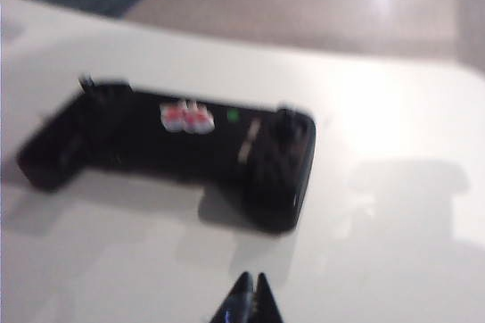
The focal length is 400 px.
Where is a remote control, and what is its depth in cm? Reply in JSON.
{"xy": [178, 142], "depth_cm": 32.5}
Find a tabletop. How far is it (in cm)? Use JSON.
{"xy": [400, 264], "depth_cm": 27.8}
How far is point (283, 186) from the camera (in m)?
0.279
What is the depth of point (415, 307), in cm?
25.7
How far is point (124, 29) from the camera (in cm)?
50.6
